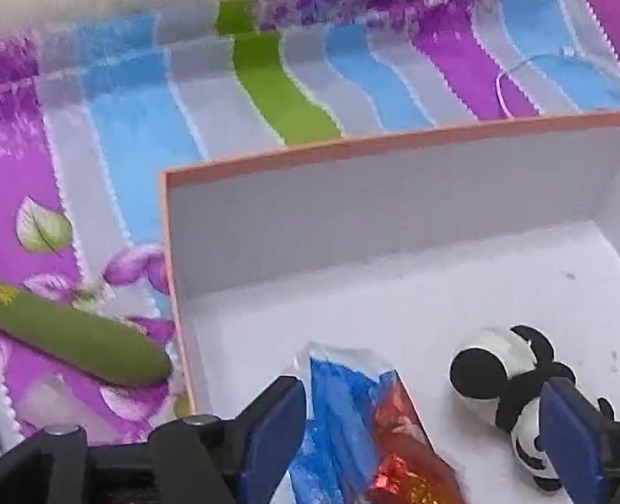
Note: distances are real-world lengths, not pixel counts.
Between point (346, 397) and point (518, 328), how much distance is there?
137 millimetres

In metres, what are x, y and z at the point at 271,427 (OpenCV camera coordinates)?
(-0.008, 0.031, 0.110)

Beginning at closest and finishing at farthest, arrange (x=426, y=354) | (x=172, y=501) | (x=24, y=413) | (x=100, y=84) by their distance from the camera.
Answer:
(x=172, y=501)
(x=24, y=413)
(x=426, y=354)
(x=100, y=84)

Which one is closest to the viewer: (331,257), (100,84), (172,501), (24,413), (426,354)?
(172,501)

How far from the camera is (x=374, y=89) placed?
0.567 meters

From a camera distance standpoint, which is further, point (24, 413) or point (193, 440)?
point (24, 413)

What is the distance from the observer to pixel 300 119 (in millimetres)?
535

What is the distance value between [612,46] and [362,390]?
1.722 ft

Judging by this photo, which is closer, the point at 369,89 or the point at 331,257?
the point at 331,257

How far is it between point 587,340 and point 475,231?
0.375ft

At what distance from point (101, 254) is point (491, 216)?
0.930ft

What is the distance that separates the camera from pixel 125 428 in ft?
1.202

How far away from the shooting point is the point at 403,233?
43.6 cm

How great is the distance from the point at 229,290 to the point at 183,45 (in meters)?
0.252

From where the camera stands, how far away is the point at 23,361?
0.388 meters

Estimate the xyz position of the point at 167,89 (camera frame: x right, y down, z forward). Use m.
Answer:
(-0.131, -0.143, 0.548)

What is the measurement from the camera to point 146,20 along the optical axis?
0.555m

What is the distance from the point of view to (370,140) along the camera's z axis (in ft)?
1.208

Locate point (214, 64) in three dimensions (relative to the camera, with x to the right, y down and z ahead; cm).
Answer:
(-9.1, -17.0, 56.3)

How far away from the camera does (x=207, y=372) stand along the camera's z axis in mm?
392

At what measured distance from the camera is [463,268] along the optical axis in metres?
0.449

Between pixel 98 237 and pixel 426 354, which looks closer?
pixel 426 354

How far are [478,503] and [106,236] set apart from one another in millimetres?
313
